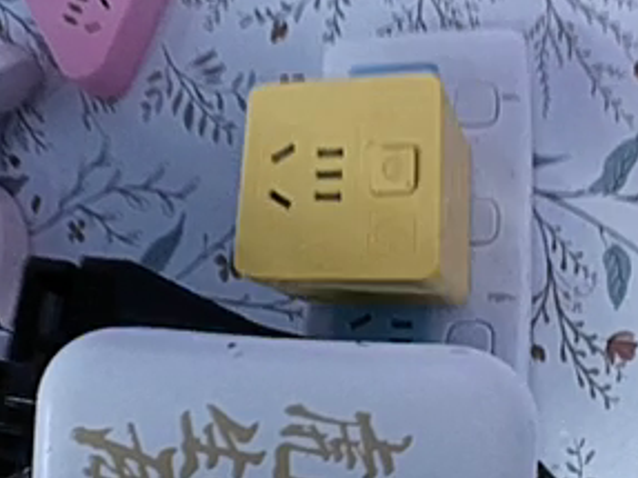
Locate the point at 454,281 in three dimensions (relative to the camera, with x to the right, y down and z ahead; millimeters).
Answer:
(40, 13, 222)

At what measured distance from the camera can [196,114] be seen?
341mm

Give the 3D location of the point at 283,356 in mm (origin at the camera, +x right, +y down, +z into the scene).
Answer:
(-4, 13, 81)

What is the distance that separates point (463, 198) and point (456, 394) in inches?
6.27

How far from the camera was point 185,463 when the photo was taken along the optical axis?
0.261 ft

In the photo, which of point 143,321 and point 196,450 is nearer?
point 196,450

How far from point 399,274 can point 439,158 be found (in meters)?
0.033

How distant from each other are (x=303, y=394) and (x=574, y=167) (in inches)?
8.73

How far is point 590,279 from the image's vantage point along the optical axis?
26.5 centimetres

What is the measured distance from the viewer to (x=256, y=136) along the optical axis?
0.732 feet

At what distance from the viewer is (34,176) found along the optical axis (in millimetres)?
371

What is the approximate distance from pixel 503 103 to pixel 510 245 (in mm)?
51

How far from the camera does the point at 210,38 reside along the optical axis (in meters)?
0.347

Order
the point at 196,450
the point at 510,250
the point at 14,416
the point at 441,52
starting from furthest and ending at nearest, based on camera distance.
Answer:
the point at 441,52 → the point at 510,250 → the point at 14,416 → the point at 196,450

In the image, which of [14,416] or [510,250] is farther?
[510,250]

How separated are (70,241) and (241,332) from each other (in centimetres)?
16.9

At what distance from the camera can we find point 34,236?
363 millimetres

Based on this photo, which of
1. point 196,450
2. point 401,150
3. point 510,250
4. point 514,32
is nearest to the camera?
point 196,450

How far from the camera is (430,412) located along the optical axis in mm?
80

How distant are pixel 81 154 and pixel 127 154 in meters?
0.029

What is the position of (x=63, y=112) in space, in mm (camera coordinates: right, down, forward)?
(-132, -64, 373)

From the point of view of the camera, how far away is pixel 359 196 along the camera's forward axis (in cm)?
20.8
